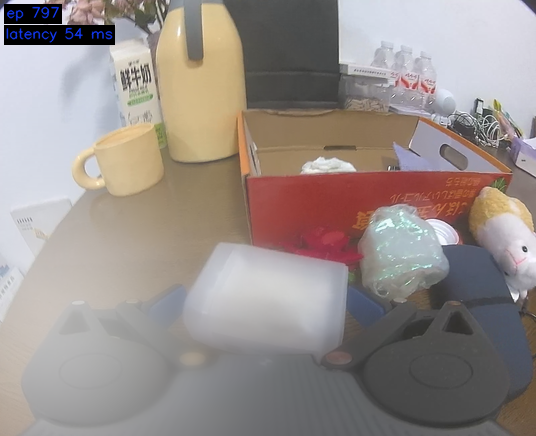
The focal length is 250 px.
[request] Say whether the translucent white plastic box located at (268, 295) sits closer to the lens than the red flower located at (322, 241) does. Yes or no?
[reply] Yes.
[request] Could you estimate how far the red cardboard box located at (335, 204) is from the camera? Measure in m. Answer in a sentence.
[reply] Relative to the camera, the red cardboard box located at (335, 204) sits at a depth of 0.184m.
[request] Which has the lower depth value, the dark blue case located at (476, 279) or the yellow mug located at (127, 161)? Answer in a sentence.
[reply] Comparing the dark blue case located at (476, 279) and the yellow mug located at (127, 161), the smaller distance from the camera belongs to the dark blue case.
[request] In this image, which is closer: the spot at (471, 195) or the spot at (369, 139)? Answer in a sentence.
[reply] Of the spot at (471, 195) and the spot at (369, 139), nearest the camera position is the spot at (471, 195).
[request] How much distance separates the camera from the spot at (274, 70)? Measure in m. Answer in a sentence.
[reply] Judging by eye, the spot at (274, 70) is 0.419m from the camera.
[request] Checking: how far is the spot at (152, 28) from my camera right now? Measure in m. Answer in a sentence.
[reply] Relative to the camera, the spot at (152, 28) sits at a depth of 0.341m.
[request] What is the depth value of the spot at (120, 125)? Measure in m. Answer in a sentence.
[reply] From the lens, the spot at (120, 125) is about 0.539m away.
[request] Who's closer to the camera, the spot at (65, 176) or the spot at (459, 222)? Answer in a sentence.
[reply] Comparing the spot at (65, 176) and the spot at (459, 222), the smaller distance from the camera belongs to the spot at (459, 222).
